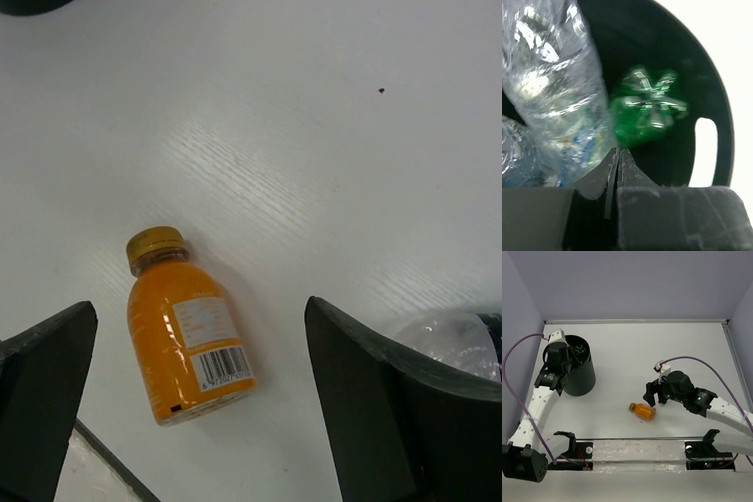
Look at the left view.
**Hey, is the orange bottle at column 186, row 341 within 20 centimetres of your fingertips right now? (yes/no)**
Yes.

